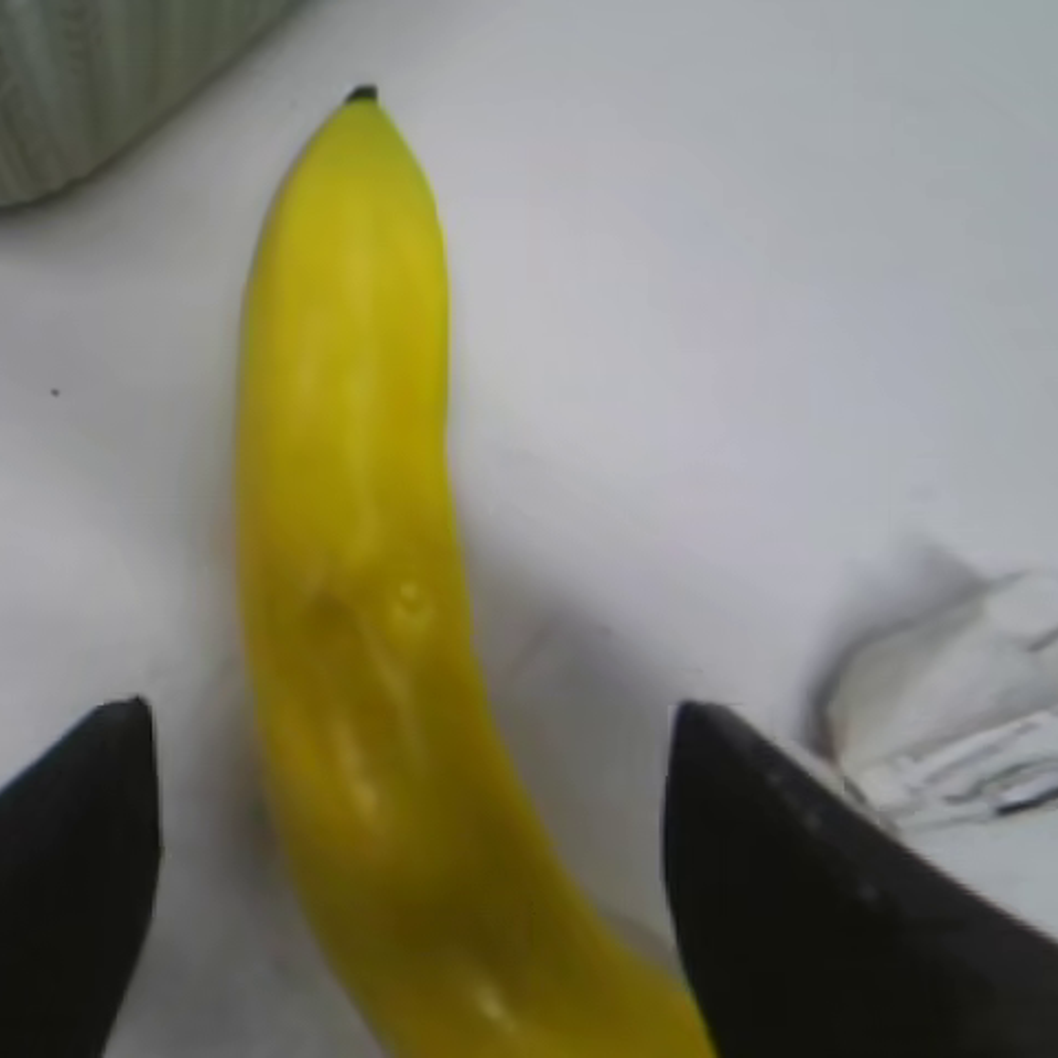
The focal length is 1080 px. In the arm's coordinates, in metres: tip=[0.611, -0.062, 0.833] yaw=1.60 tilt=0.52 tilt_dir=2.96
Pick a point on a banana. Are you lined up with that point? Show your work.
Banana: at (344, 574)
Spot straight below the gripper: (390, 785)
Error right in the picture ≈ -0.006 m
Error up in the picture ≈ 0.027 m
Picture right, in the arm's axes = (cos(yaw), sin(yaw)) = (cos(1.60), sin(1.60)) = (-0.029, 1.000)
Picture up, in the arm's axes = (-sin(yaw), cos(yaw)) = (-1.000, -0.029)
Move = error right × picture right + error up × picture up = -0.006 × (-0.029, 1.000) + 0.027 × (-1.000, -0.029) = (-0.027, -0.007) m
Goal = tip + move = (0.611, -0.062) + (-0.027, -0.007) = (0.584, -0.069) m
Distance to move = √((-0.027)² + (-0.007)²) = 0.028 m
Lined up (within 0.02 m)? 0.028 ≥ 0.02, so no
